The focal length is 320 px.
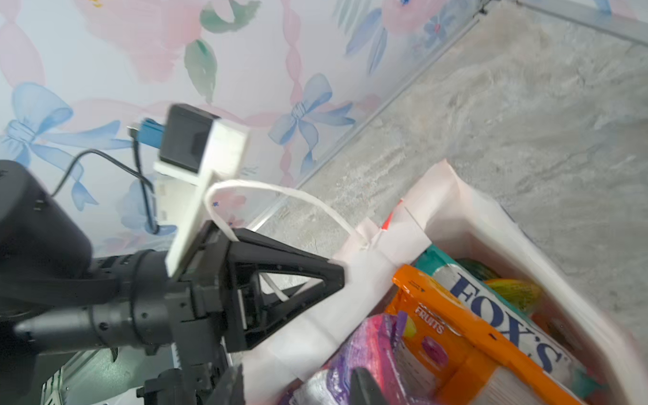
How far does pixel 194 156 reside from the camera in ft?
0.567

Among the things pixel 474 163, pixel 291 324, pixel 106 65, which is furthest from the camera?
pixel 474 163

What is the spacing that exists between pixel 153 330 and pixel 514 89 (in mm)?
531

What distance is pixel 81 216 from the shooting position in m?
0.502

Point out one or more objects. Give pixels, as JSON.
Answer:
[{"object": "string handle", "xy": [299, 195]}]

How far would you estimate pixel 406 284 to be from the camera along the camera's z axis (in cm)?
22.2

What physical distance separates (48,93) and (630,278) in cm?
68.5

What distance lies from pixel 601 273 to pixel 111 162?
636 millimetres

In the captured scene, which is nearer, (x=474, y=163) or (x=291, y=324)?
(x=291, y=324)

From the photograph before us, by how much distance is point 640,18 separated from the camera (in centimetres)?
45.2

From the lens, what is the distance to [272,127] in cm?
57.8

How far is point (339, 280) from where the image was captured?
0.717 ft

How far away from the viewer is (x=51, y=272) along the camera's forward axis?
15.4 cm

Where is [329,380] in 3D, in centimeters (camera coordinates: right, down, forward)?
(0.2, 10.1, 19.4)

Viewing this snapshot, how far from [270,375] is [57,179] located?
455 millimetres

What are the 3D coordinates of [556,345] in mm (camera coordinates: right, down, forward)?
(145, 84, 216)

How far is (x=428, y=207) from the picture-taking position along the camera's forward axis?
216 mm

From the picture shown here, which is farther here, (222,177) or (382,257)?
(382,257)
